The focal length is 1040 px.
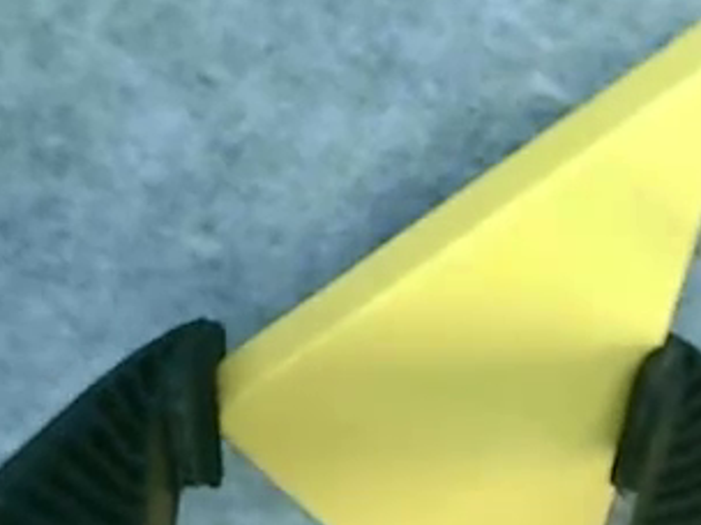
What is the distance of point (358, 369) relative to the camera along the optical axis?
111mm

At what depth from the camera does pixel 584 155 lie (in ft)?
0.332

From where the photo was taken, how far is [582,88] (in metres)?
0.109

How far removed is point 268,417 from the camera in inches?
4.45

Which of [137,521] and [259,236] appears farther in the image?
[259,236]

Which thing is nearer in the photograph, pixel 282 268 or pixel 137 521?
pixel 137 521

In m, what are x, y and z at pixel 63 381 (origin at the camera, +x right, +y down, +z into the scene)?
(-0.035, 0.014, 0.129)

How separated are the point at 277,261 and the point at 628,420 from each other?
0.139ft

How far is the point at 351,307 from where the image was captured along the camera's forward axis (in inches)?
4.28

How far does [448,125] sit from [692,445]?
0.132 ft

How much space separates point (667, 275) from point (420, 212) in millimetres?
27

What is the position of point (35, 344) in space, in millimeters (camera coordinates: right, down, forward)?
(-38, 10, 126)

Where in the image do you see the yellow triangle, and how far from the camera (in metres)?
(487,348), 0.111 metres

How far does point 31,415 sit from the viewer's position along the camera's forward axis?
5.19 inches

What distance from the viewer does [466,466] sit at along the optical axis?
11.9cm

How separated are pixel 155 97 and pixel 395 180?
28mm

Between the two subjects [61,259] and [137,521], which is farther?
[61,259]

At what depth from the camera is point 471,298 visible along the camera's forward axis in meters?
0.108
